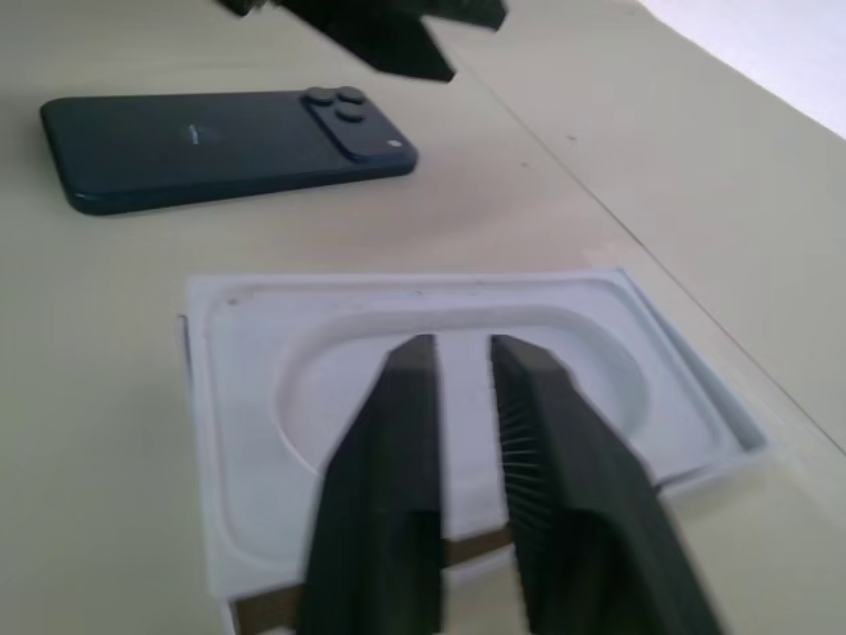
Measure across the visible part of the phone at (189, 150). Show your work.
Real size ~ 16.2 cm
Edges: (54, 158), (405, 138)
Size in the image = sqrt((405 - 54)**2 + (158 - 138)**2) = 352 px
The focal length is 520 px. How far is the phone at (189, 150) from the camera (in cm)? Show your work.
Depth = focal length * real size / size in the image = 520 * 16.2 / 352 = 23.9 cm
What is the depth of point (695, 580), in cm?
5.7
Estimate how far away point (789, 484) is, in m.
0.187
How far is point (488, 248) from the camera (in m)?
0.252
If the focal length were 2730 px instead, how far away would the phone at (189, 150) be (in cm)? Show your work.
Depth = focal length * real size / size in the image = 2730 * 16.2 / 352 = 125.6 cm
